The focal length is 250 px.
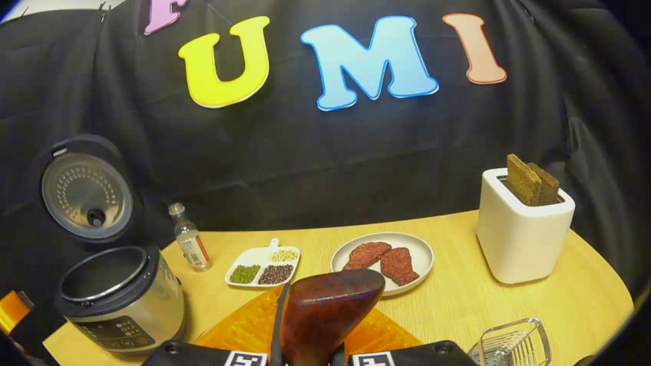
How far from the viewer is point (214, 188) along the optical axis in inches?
27.81

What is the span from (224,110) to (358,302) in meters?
0.704

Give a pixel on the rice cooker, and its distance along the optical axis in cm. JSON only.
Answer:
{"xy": [123, 301], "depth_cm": 20.4}

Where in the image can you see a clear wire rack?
[512, 351]

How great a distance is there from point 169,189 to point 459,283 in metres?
0.856

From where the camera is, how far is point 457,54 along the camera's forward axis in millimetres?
570

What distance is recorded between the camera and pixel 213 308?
0.382 metres

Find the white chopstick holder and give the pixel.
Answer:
(522, 228)

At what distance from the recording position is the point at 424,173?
2.187ft

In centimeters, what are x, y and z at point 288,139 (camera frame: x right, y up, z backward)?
(-10.2, 13.7, -66.1)

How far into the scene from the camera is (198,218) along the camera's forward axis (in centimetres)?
73.9

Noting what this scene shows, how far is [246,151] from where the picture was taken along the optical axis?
673 millimetres

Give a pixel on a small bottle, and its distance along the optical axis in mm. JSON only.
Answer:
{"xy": [189, 247], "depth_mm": 492}

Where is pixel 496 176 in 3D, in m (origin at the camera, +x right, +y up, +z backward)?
(0.326, 0.013, -0.385)

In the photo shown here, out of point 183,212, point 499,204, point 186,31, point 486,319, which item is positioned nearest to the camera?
point 486,319

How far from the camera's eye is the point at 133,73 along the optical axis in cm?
58.6

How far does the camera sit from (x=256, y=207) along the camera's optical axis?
0.720 m

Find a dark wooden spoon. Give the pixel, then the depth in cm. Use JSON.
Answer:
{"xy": [326, 312], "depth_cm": 6.7}

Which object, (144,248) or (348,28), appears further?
(348,28)

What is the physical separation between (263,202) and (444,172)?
1.794 feet

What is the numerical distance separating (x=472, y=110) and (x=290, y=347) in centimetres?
77.1

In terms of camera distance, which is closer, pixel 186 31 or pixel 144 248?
pixel 144 248
